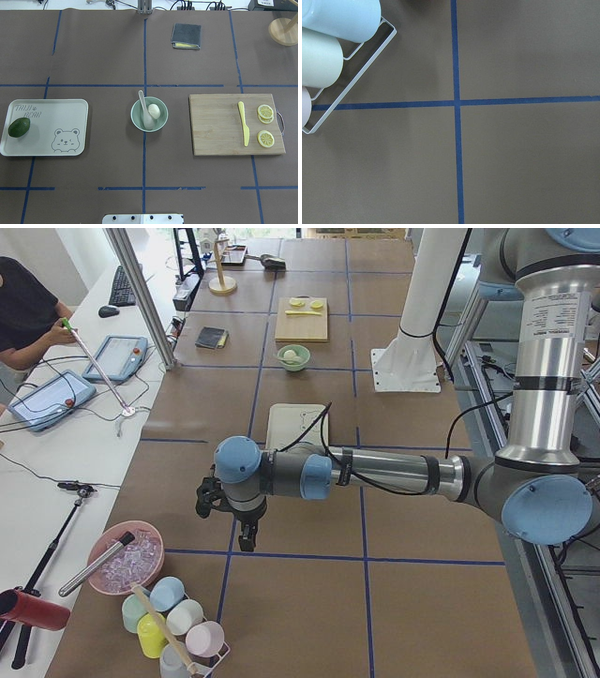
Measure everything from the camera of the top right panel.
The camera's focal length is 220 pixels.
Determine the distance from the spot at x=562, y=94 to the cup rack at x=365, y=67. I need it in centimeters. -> 33.6 cm.
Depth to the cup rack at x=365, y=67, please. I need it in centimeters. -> 35.6 cm.
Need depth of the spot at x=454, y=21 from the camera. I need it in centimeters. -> 36.9 cm.
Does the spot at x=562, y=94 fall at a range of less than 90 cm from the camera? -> Yes.
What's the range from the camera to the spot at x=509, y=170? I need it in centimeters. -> 36.9 cm.
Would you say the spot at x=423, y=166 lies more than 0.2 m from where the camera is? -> Yes.
